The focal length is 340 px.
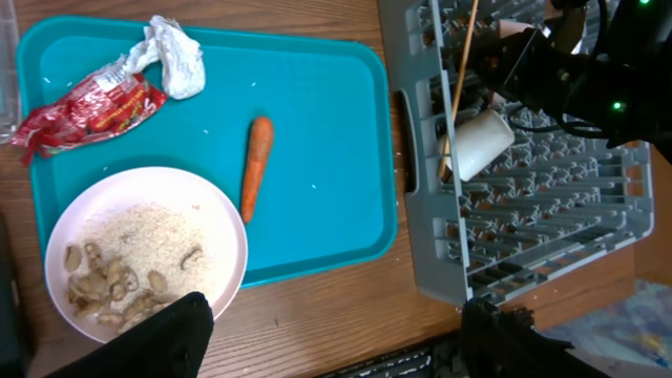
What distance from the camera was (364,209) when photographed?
0.494 m

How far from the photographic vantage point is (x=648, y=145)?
68.2cm

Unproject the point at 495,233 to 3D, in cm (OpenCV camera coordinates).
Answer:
(27.3, 7.5, 58.7)

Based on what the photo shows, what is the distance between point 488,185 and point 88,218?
22.42 inches

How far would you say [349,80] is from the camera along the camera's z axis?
1.571 ft

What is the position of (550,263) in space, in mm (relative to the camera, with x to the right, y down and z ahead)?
(365, 124, 577)

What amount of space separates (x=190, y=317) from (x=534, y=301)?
748 mm

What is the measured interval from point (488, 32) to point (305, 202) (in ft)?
1.166

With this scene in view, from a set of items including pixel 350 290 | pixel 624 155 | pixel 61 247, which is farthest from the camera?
pixel 624 155

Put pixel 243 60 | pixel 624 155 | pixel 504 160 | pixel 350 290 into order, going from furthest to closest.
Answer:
pixel 624 155 → pixel 504 160 → pixel 350 290 → pixel 243 60

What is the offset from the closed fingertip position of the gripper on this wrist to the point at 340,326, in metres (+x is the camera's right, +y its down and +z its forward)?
(0.006, 0.158, 0.386)

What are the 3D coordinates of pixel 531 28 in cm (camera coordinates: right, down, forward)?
(20.0, -16.5, 34.7)

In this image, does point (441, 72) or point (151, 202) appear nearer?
point (151, 202)

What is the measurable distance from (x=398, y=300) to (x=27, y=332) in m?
0.442

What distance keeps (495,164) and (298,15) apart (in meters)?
0.400

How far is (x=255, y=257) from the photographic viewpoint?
42.8 centimetres

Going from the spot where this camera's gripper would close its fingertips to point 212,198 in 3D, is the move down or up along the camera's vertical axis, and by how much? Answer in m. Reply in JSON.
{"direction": "up", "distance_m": 0.023}

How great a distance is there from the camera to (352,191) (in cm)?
48.5

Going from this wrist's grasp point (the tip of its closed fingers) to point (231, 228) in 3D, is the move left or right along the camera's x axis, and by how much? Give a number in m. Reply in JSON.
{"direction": "left", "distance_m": 0.123}

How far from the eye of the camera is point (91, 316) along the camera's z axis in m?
0.335

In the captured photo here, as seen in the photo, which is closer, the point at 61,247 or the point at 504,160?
the point at 61,247

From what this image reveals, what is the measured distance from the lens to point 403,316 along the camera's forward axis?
0.528 m

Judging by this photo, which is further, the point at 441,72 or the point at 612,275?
the point at 612,275

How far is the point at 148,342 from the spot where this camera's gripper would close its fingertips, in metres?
0.046

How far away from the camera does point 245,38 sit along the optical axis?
1.334ft

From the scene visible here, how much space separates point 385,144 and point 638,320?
0.843m

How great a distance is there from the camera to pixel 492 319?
0.078 meters
